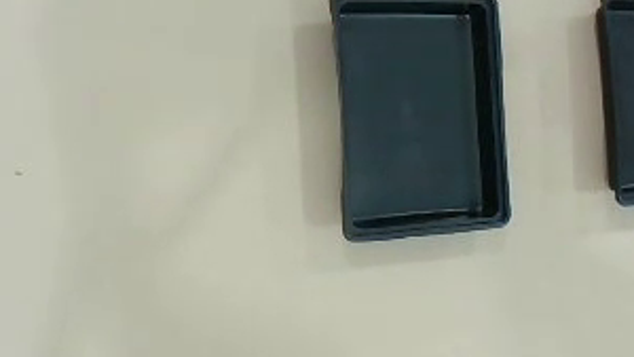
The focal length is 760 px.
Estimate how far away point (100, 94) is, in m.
0.528
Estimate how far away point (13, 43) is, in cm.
50.3
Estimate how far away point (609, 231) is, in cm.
67.4
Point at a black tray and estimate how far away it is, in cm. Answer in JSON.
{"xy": [417, 53], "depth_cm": 60.1}
